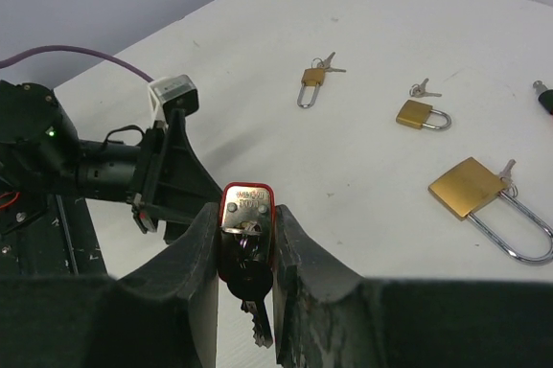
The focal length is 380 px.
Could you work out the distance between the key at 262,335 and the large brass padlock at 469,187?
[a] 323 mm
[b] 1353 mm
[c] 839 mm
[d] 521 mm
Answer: a
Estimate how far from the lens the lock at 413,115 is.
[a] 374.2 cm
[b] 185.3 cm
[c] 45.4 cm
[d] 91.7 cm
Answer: c
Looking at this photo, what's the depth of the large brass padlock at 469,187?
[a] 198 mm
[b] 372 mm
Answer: b
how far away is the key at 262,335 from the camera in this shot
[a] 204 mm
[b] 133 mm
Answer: b
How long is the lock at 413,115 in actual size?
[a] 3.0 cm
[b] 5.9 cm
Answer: b
